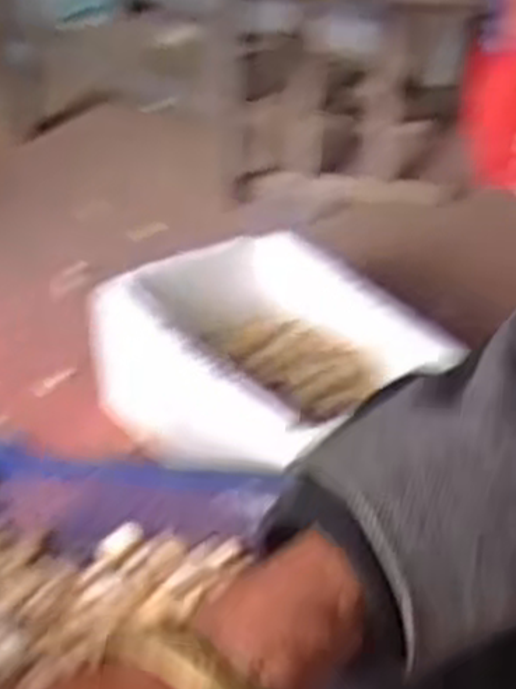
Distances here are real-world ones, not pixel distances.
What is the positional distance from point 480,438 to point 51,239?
4.746 ft

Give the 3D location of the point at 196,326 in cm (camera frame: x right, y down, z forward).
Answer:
(-6.4, -1.8, 119.1)

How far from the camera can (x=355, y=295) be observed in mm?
1157

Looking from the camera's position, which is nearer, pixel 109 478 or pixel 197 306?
pixel 109 478

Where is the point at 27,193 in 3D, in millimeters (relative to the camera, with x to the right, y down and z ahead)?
(-332, -214, 1688)

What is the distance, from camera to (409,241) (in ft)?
5.494

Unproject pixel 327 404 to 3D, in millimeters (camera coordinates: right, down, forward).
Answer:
(70, 60, 1111)

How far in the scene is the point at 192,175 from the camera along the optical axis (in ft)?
5.482

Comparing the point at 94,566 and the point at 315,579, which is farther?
the point at 94,566

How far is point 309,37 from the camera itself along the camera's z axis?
223.5cm

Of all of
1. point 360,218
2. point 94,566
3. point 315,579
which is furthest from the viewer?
point 360,218

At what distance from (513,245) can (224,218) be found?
0.436 m

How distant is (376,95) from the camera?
2.009 metres

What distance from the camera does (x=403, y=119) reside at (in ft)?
6.389

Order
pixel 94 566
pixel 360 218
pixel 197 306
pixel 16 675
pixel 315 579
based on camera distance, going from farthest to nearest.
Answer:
pixel 360 218 → pixel 197 306 → pixel 94 566 → pixel 16 675 → pixel 315 579

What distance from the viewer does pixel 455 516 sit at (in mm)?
290

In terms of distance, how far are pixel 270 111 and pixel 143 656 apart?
164.4 centimetres

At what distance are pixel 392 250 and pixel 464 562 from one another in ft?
4.666

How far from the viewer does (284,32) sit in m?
2.214

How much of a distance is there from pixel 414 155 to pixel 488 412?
1709mm

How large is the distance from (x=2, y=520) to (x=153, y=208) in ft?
2.684

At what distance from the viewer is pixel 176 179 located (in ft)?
5.478

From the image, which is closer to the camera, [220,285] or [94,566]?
[94,566]
